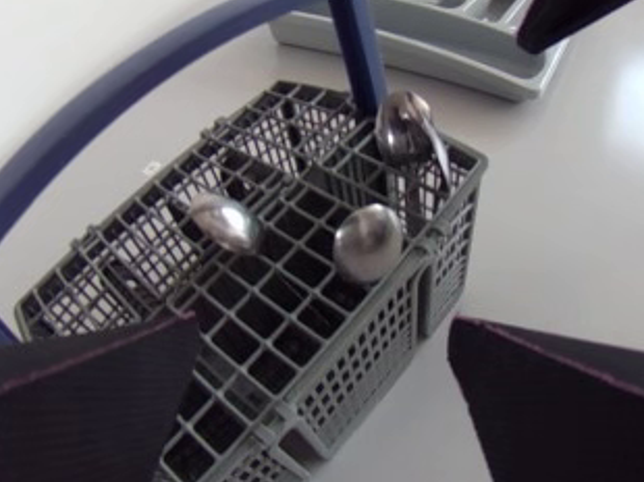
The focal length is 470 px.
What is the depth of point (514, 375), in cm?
7.7
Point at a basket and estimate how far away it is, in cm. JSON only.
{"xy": [310, 337], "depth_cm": 17.4}
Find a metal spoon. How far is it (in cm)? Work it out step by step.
Position in the image: (370, 237)
Endpoints: (367, 206), (367, 283)
Span in pixels = 283 − 206 = 77 px
True span ≈ 2.9 cm
Depth = focal length × true span / span in pixels = 470 × 2.9 / 77 = 17.7 cm
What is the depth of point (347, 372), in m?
0.202
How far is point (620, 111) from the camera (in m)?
0.404
